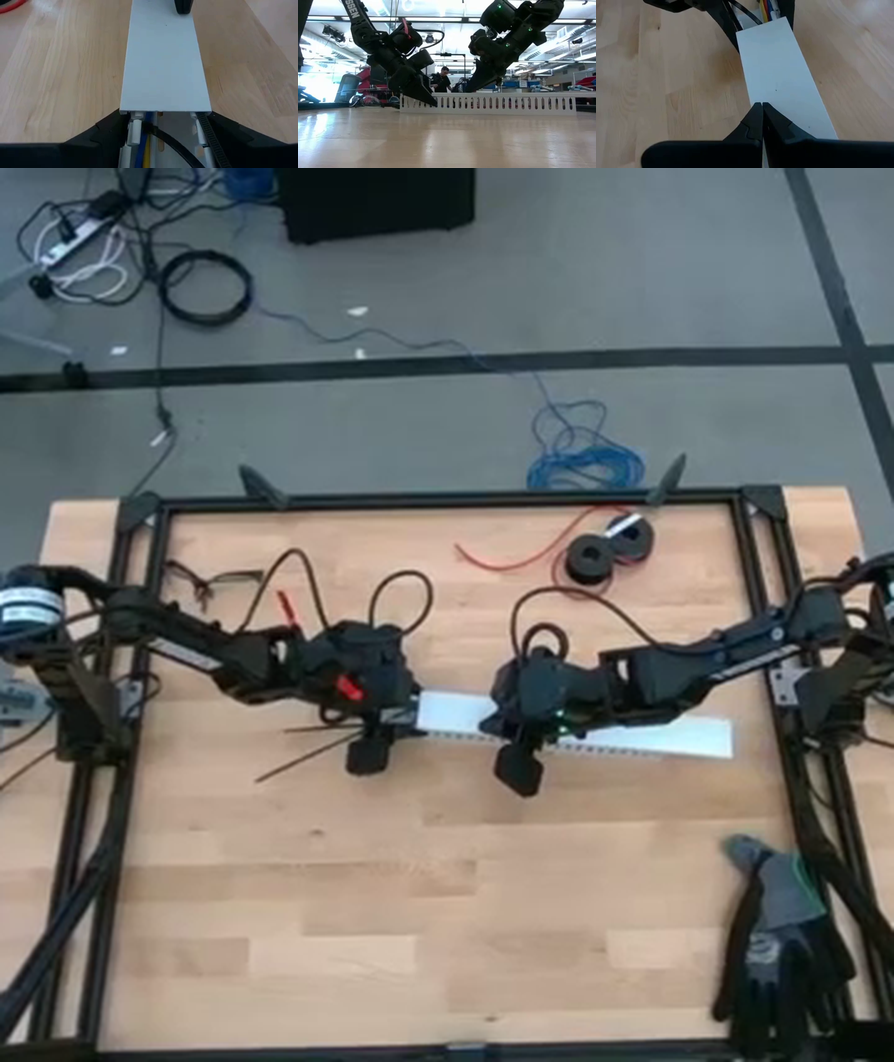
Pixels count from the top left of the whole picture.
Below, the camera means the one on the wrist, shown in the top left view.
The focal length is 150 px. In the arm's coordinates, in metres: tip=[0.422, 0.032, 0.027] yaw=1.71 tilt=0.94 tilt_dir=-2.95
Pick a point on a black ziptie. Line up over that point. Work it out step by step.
Black ziptie: at (174, 143)
Where the gripper would land: (164, 111)
Offset right in the picture ≈ 0.007 m
Offset up in the picture ≈ -0.020 m
Picture right, in the arm's axes = (cos(yaw), sin(yaw)) = (cos(1.71), sin(1.71)) = (-0.139, 0.990)
Picture up, in the arm's axes = (-sin(yaw), cos(yaw)) = (-0.990, -0.139)
Move = offset right * picture right + offset up * picture up = 0.007 * (-0.139, 0.990) + (-0.020) * (-0.990, -0.139) = (0.019, 0.010) m
Target = tip + move = (0.422, 0.032) + (0.019, 0.010) = (0.441, 0.042) m
Distance to move = sqrt(0.019^2 + 0.010^2) = 0.021 m
Lined up to begin with (within 0.02 m)? 0.021 >= 0.02, so no
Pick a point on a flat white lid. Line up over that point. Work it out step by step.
Flat white lid: at (162, 60)
Where the gripper would land: (164, 111)
Offset right in the picture ≈ 0.000 m
Offset up in the picture ≈ 0.023 m
Picture right, in the arm's axes = (cos(yaw), sin(yaw)) = (cos(1.71), sin(1.71)) = (-0.139, 0.990)
Picture up, in the arm's axes = (-sin(yaw), cos(yaw)) = (-0.990, -0.139)
Move = offset right * picture right + offset up * picture up = 0.000 * (-0.139, 0.990) + 0.023 * (-0.990, -0.139) = (-0.023, -0.003) m
Target = tip + move = (0.422, 0.032) + (-0.023, -0.003) = (0.399, 0.029) m
Distance to move = sqrt((-0.023)^2 + (-0.003)^2) = 0.023 m
Lined up to begin with (within 0.02 m)? 0.023 >= 0.02, so no
